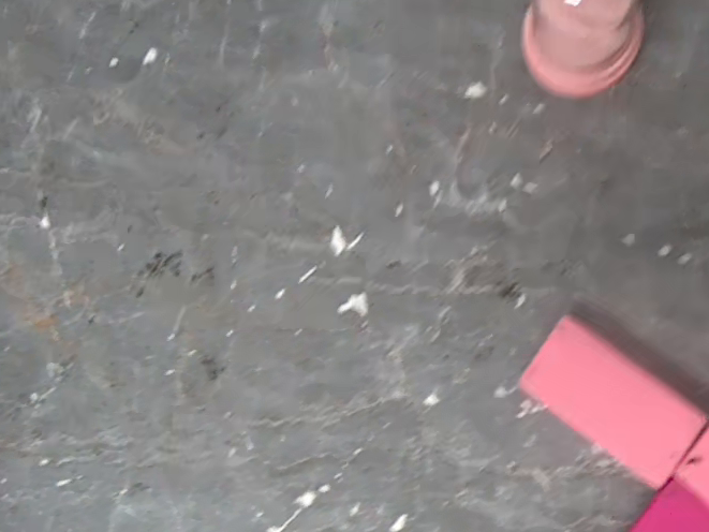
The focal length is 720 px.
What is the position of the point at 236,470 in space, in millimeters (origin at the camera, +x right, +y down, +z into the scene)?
(-44, 75, 280)

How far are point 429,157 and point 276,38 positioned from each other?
7.8 cm

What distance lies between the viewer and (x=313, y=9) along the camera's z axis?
0.308 m

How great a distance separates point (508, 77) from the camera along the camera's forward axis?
27.9cm

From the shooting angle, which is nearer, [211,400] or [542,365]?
[542,365]

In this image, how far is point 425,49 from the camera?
11.45 inches

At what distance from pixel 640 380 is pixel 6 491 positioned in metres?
0.253

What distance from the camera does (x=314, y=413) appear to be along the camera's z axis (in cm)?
27.5

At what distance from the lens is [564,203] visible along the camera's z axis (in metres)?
0.263

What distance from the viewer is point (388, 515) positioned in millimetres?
259

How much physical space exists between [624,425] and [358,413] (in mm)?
98

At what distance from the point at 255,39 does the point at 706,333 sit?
8.04 inches

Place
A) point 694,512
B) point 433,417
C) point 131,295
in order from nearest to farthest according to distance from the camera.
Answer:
1. point 694,512
2. point 433,417
3. point 131,295

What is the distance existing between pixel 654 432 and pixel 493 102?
129mm

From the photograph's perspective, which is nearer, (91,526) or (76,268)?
(91,526)

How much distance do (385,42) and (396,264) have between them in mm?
81

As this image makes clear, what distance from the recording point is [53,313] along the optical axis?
317mm

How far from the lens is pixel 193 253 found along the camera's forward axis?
0.304m

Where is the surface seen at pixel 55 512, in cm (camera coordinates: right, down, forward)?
(-11.8, 9.4, 30.0)

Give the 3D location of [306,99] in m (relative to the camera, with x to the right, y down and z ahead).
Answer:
(-0.016, -0.058, 0.302)

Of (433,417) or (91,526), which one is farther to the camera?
(91,526)

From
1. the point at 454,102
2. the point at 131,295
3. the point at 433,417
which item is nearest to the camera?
the point at 433,417

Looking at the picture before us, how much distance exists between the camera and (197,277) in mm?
301
